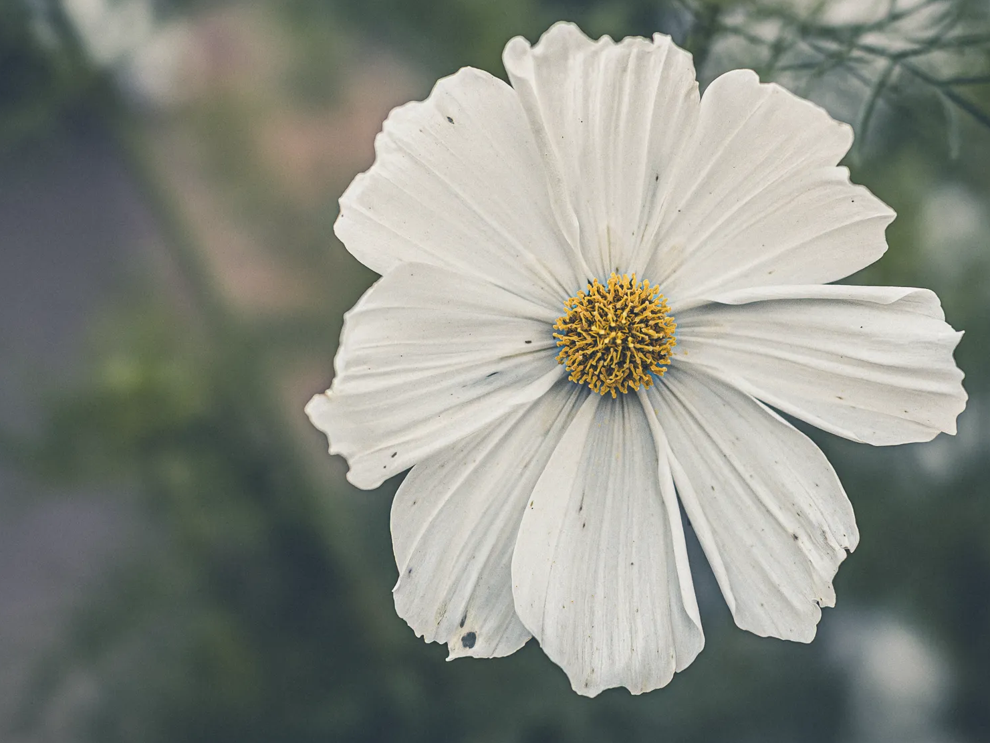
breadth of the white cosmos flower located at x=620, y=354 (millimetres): 68
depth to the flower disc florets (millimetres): 146
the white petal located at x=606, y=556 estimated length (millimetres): 31
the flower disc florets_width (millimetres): 13
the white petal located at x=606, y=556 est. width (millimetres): 18
